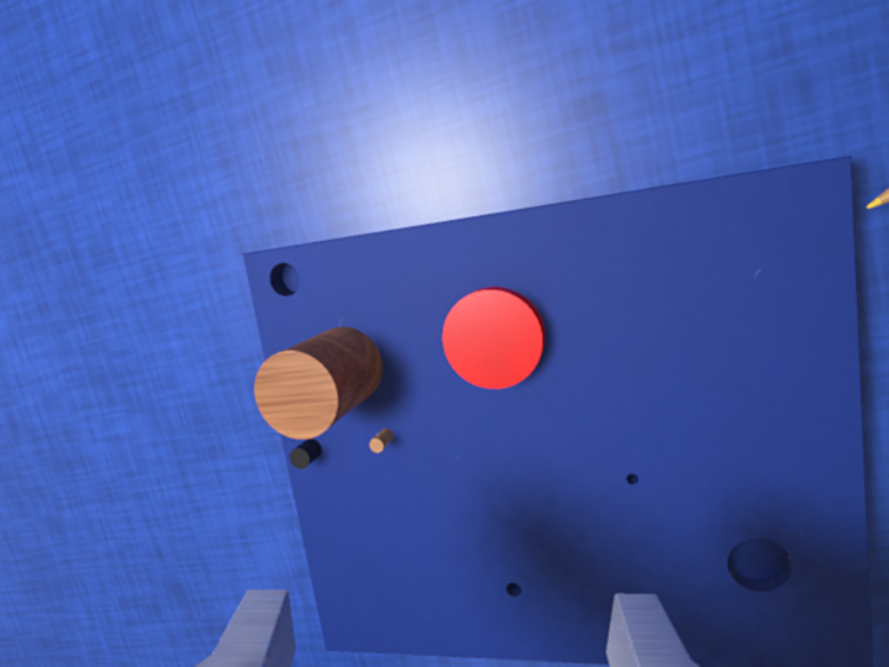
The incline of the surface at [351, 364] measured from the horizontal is 90°.
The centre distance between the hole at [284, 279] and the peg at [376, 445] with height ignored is 7 cm.
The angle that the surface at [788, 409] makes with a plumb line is 90°.
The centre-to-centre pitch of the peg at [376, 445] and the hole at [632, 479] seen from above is 9 cm.
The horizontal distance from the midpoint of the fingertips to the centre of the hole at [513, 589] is 6 cm.
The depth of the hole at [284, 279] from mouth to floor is 1 cm.
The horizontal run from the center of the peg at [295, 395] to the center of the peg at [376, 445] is 3 cm.
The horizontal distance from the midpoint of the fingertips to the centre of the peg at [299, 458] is 8 cm.
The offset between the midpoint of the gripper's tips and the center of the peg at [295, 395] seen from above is 7 cm.
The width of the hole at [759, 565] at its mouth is 2 cm.
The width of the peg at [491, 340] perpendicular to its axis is 3 cm.
